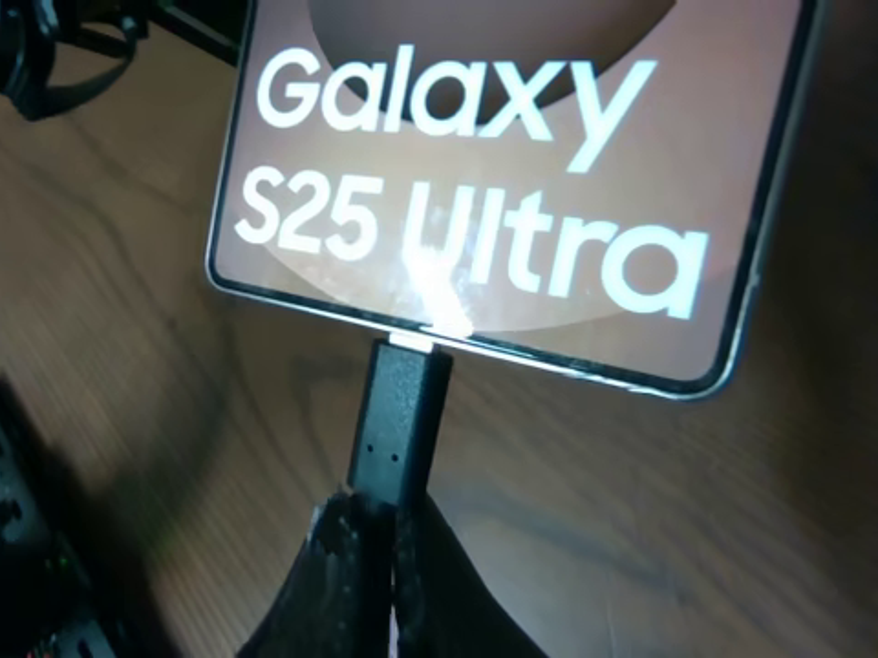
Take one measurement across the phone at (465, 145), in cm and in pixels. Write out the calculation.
Physical size: about 7.6 cm
Edge pixels: (237, 102), (774, 204)
Apparent size = sqrt((774 - 237)^2 + (204 - 102)^2) = 547 px
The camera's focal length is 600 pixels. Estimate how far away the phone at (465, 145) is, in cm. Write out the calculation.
Distance from the camera = focal length * physical size / apparent size = 600 * 7.6 / 547 = 8.3 cm
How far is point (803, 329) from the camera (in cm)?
23.8
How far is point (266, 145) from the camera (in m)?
0.094
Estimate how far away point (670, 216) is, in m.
0.071
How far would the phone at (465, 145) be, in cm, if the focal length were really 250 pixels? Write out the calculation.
Distance from the camera = focal length * physical size / apparent size = 250 * 7.6 / 547 = 3.5 cm
